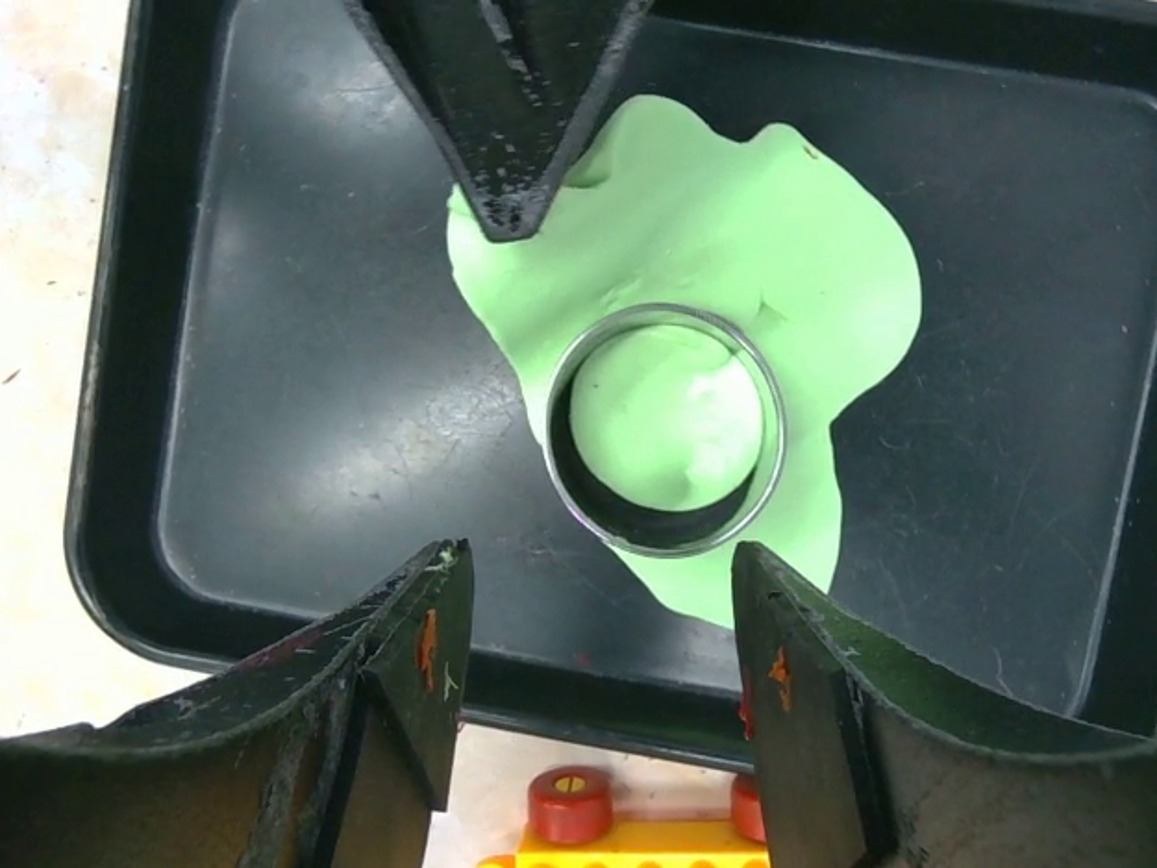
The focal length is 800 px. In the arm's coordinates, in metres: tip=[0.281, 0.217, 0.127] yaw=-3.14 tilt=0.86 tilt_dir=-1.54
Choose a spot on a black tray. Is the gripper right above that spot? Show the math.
Black tray: pixel (1067, 134)
Spot straight below the gripper: (613, 511)
Offset right in the picture ≈ 0.142 m
Offset up in the picture ≈ 0.120 m
Picture right, in the arm's axes = (cos(yaw), sin(yaw)) = (cos(-3.14), sin(-3.14)) = (-1.000, -0.002)
Picture up, in the arm's axes = (-sin(yaw), cos(yaw)) = (0.002, -1.000)
Move = offset right * picture right + offset up * picture up = 0.142 * (-1.000, -0.002) + 0.120 * (0.002, -1.000) = (-0.142, -0.120) m
Target = tip + move = (0.281, 0.217) + (-0.142, -0.120) = (0.139, 0.097) m
Distance to move = sqrt((-0.142)^2 + (-0.120)^2) = 0.186 m
Lined up (within 0.02 m)? 0.186 >= 0.02, so no
